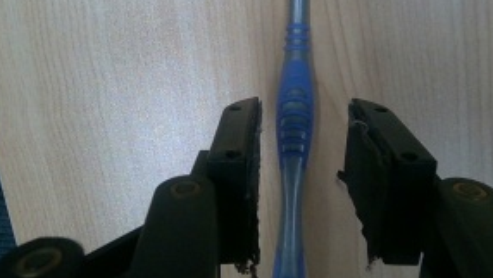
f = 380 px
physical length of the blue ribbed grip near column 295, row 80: 0.05 m
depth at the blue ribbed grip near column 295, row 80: 0.13 m
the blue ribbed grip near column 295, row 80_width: 0.01 m
